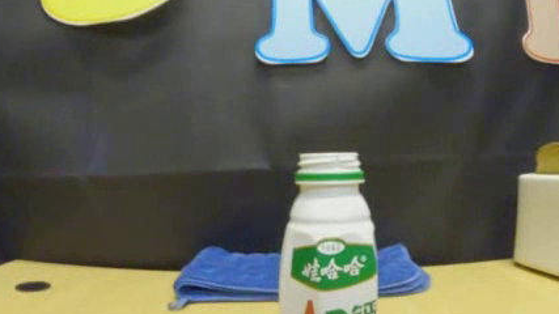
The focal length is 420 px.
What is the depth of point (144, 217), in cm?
69.2
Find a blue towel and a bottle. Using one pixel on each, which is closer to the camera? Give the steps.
Blue towel: at (225, 278), depth ≈ 57.0 cm
Bottle: at (330, 258), depth ≈ 23.3 cm
Depths: 23.3 < 57.0
Answer: bottle
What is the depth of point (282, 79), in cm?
67.1
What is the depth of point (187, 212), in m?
0.69
